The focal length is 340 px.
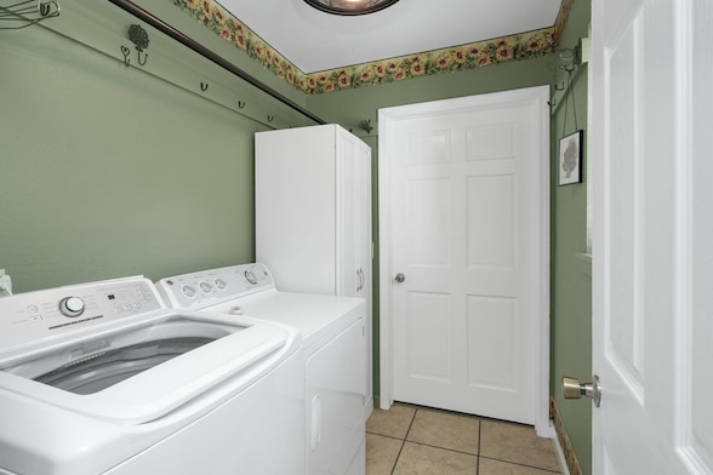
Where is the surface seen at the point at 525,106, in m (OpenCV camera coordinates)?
(1.09, -0.85, 2.23)

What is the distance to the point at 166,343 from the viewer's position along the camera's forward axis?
114cm

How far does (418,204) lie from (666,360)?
2.02 metres

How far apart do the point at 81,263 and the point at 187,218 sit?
505mm

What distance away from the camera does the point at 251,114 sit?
2086 millimetres

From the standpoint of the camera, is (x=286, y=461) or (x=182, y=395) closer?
(x=182, y=395)

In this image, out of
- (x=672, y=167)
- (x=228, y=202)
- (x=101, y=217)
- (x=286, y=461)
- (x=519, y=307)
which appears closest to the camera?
(x=672, y=167)

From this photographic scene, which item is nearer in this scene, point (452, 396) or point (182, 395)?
point (182, 395)

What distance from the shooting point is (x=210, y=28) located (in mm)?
1797

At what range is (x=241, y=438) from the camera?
0.82 meters

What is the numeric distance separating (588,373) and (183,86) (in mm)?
2177

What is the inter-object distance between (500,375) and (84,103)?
2.67m

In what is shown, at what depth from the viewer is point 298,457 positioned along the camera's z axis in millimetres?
1100

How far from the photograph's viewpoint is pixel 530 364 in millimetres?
2294

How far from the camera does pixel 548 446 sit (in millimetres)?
2145

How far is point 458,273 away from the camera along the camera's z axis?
2414 mm

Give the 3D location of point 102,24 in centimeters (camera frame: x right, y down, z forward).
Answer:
(-95, -79, 124)

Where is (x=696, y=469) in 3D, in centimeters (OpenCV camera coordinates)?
(41, 28, 43)

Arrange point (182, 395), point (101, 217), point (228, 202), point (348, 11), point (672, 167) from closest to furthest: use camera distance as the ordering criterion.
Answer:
point (672, 167)
point (182, 395)
point (101, 217)
point (348, 11)
point (228, 202)

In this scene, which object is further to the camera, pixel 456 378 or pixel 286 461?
pixel 456 378

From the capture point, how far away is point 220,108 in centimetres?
185

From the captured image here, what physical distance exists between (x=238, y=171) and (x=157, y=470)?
1649 millimetres

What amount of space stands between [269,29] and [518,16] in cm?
145
